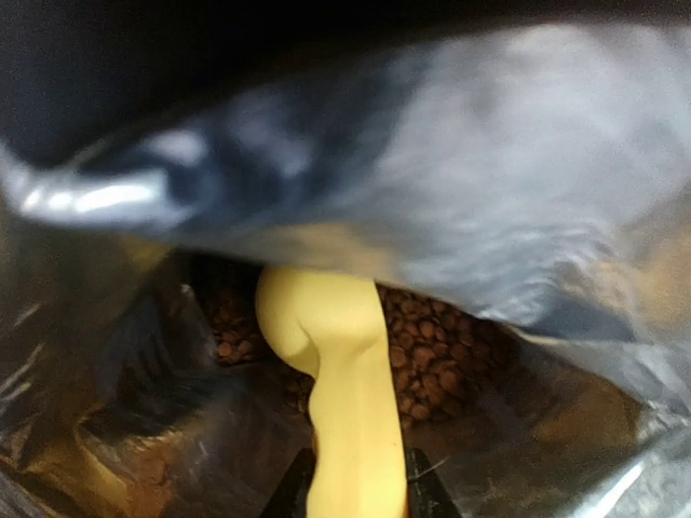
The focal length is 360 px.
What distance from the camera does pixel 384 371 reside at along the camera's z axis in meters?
0.094

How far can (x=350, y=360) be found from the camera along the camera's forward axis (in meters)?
0.096

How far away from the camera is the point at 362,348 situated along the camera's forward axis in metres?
0.099

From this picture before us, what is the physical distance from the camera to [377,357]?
9.7cm

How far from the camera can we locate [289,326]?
107 mm

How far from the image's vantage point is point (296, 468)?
75 mm

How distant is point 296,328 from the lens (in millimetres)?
106

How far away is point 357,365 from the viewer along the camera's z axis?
0.310 ft
